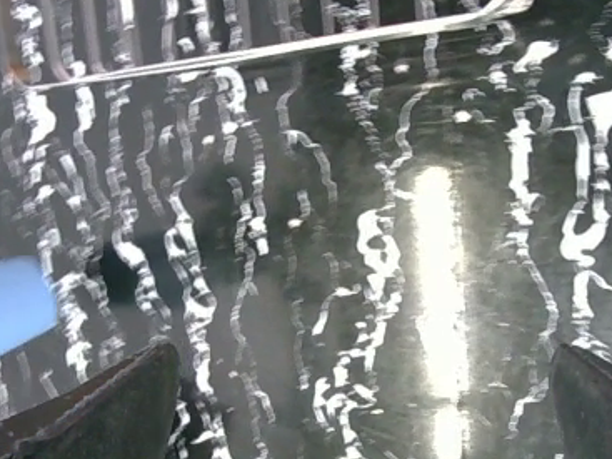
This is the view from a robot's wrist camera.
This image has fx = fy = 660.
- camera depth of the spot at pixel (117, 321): 55.7 centimeters
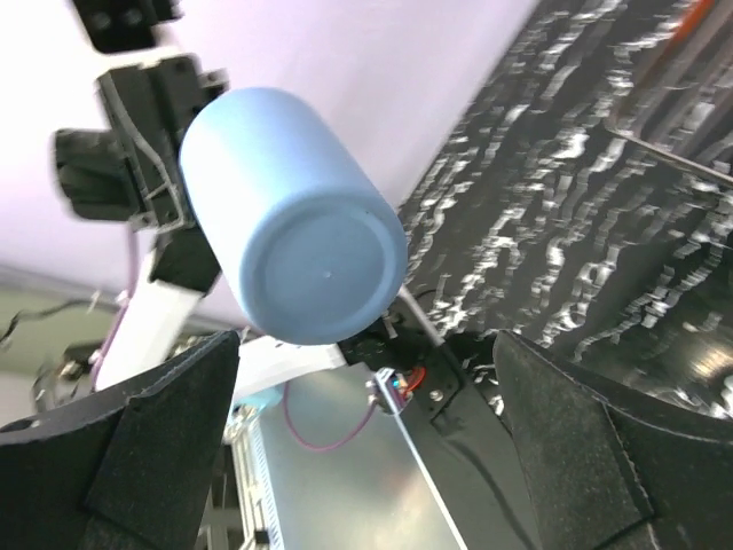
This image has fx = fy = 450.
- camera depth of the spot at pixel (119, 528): 7.8 centimeters
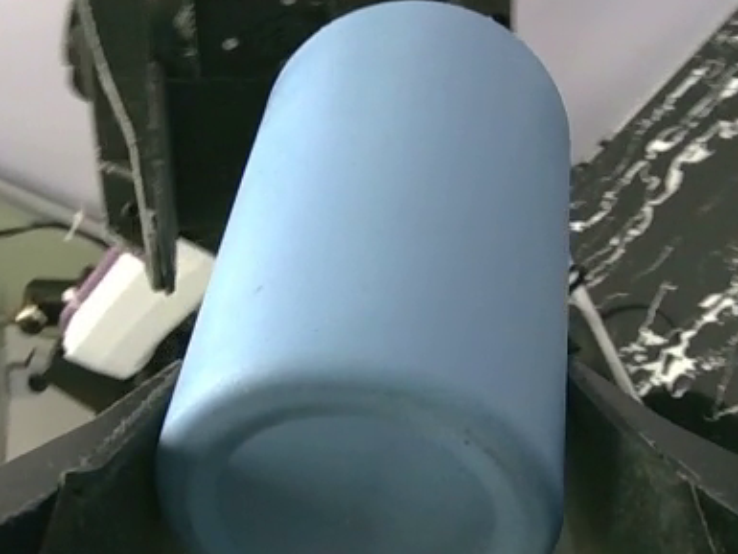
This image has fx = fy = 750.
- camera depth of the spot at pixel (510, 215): 12.4 centimeters
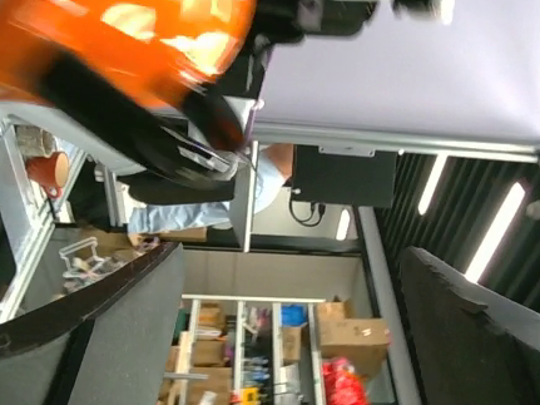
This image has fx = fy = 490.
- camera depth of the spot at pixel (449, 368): 9.3 centimeters
